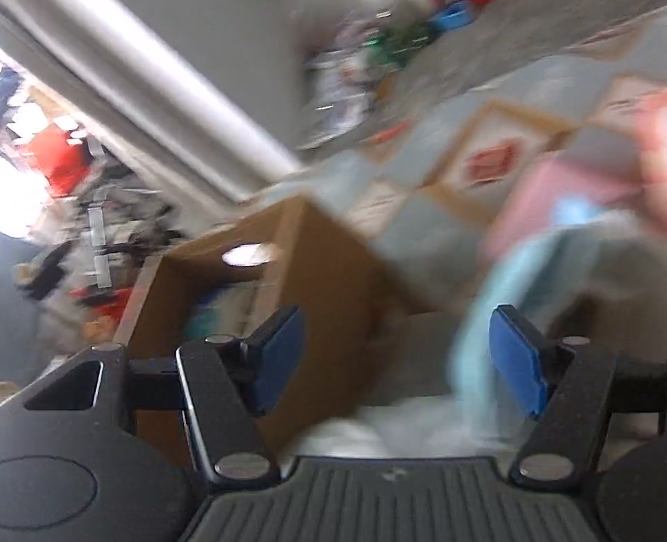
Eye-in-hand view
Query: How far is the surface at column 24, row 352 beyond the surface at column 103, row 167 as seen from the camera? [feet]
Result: 1.0 ft
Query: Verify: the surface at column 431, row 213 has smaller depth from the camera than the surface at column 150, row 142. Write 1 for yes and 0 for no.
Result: 1
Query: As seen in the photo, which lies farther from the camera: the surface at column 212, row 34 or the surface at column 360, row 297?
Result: the surface at column 212, row 34
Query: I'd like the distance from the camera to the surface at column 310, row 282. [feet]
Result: 1.5 ft
